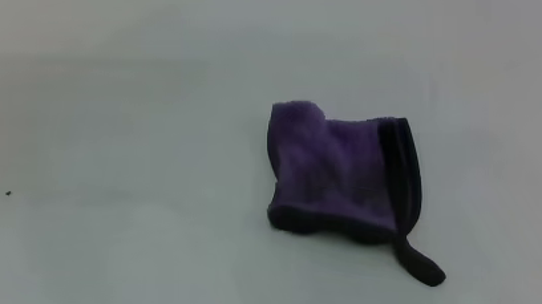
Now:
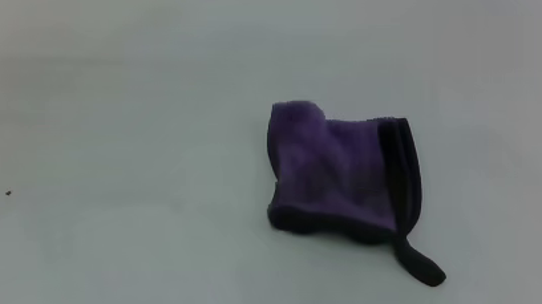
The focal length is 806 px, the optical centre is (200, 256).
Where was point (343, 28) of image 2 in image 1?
[343, 28]
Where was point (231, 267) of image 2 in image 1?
[231, 267]
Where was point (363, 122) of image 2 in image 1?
[363, 122]
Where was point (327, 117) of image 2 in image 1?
[327, 117]
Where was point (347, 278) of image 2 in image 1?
[347, 278]
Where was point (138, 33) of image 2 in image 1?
[138, 34]
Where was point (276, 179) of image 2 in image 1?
[276, 180]
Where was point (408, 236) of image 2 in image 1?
[408, 236]
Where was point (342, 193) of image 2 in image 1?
[341, 193]
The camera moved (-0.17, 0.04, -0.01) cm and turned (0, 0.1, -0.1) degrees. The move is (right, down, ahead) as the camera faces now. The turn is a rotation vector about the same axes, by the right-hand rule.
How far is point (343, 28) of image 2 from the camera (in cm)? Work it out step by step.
Same point in image 1: (343, 28)
Lens distortion: small
Corrected for the turn = (343, 28) rotated by (0, -0.1, 0.1) degrees = (342, 28)
Parallax in x = 342 - 343 = -1 px, too small to triangulate
Depth ≈ 68.0 cm
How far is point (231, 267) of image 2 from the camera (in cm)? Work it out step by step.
Same point in image 1: (231, 267)
Lens distortion: small
Corrected for the turn = (231, 267) rotated by (0, -0.1, 0.1) degrees = (230, 267)
Parallax in x = 230 - 231 = -1 px, too small to triangulate
Depth ≈ 55.5 cm
